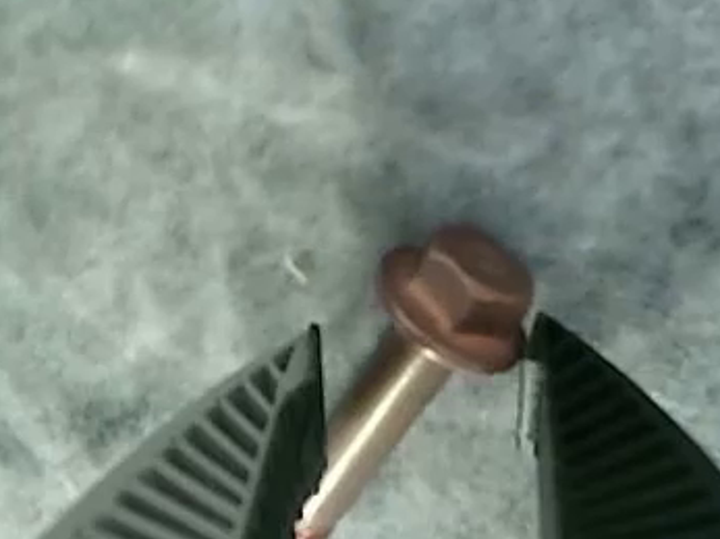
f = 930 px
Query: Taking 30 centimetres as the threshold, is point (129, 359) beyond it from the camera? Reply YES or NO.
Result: NO
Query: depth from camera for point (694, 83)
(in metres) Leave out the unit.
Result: 0.105
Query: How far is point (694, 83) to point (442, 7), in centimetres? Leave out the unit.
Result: 3.0
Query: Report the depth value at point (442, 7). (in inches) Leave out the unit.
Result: 4.1
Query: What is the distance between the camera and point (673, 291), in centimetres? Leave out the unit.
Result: 11.7
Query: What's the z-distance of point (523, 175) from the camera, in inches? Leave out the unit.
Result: 4.4
